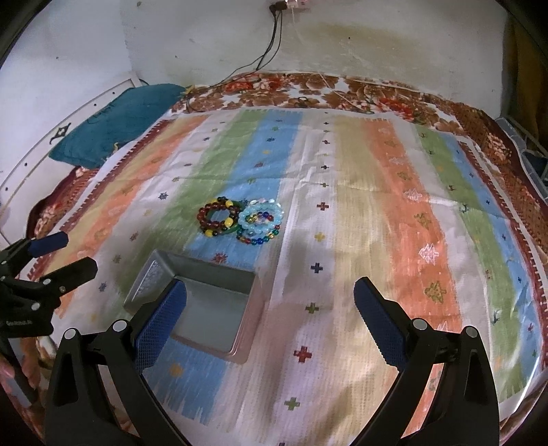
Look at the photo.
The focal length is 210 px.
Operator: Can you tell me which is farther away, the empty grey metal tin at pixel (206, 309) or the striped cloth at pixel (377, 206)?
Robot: striped cloth
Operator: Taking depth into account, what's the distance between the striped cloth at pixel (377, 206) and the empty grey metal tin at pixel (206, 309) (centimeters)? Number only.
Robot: 31.4
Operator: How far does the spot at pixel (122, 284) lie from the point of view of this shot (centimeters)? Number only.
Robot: 26.3
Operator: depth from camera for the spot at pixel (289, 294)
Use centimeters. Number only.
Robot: 25.4
